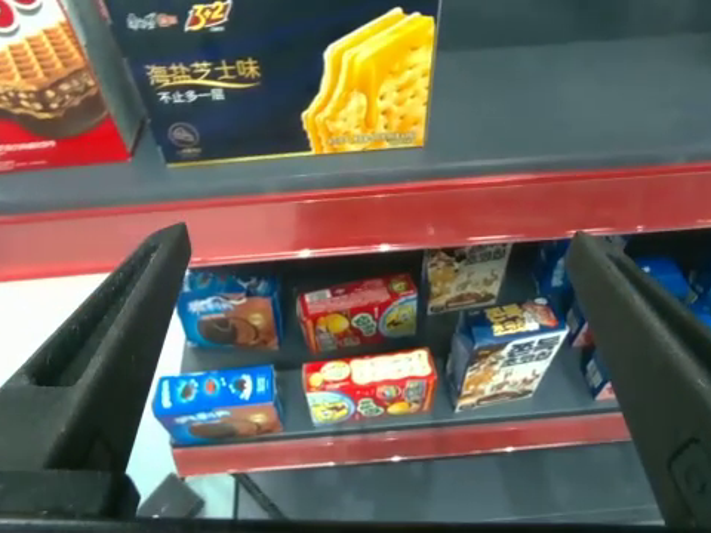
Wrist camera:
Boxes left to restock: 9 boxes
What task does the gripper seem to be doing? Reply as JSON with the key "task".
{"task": "picking or stocking snack boxes on a store shelf"}
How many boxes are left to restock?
There are 9 boxes left to restock.
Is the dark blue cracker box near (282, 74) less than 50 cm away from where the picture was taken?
yes
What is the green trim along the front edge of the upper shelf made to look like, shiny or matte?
The trim is red, and shiny.
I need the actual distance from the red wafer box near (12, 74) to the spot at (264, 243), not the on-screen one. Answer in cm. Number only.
16.2
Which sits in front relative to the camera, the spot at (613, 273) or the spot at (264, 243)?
spot at (613, 273)
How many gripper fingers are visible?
Two fingers.
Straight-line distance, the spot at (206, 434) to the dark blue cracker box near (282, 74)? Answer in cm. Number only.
48.6
